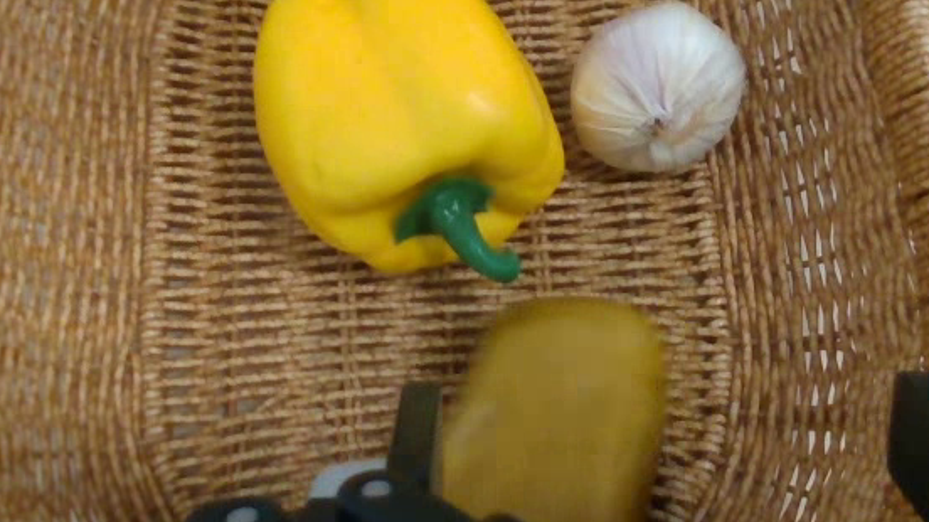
the depth at the potato? [cm]
About 26 centimetres.

Width of the garlic bulb greater than 2 centimetres? (Y/N)
Y.

How far would I have to move to get from the garlic bulb seen at (657, 83) to the yellow bell pepper seen at (396, 108) in a straight line? [cm]
About 8 centimetres.

